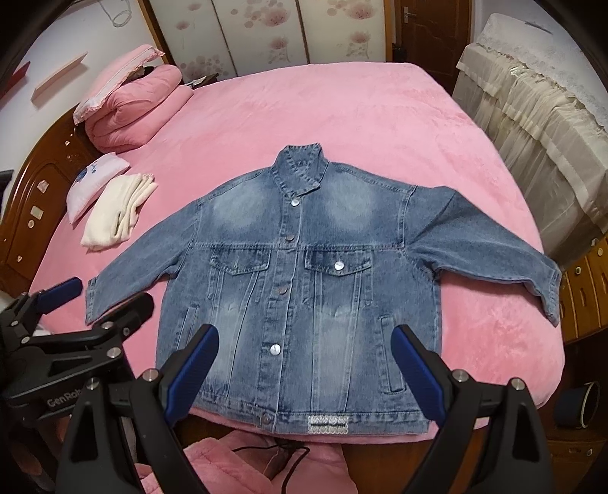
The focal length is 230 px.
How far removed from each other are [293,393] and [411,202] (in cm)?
43.6

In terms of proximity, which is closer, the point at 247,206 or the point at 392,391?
the point at 392,391

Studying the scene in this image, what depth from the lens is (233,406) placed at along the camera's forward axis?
0.32 metres

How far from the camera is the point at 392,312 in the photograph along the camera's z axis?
36.5 cm

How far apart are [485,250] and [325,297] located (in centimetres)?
32.9

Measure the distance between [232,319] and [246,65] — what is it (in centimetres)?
227.7

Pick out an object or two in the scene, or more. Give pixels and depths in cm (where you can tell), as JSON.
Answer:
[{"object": "blue denim jacket", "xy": [265, 236], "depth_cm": 47.3}, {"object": "pink bed", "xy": [342, 113], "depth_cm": 68.4}, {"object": "folded cream cloth", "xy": [117, 212], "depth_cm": 55.7}, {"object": "wooden headboard", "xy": [34, 212]}, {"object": "folded pink quilt", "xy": [133, 110], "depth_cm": 78.2}, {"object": "pink garment", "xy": [243, 467]}]

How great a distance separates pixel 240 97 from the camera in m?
0.93

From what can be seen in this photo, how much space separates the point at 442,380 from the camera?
2.71 inches

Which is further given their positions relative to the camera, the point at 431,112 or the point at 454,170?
the point at 431,112

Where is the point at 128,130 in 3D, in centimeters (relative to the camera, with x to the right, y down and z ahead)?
(-97.1, -72.3, 84.2)

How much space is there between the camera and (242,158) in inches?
24.90

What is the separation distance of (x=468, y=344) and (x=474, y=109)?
5.327 feet

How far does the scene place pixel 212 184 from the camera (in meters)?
0.60

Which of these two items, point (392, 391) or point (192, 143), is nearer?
point (392, 391)

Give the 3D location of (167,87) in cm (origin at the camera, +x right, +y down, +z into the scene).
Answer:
(-83.3, -106.1, 92.1)

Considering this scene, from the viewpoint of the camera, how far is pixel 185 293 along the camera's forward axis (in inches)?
17.41

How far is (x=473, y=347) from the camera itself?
305 mm
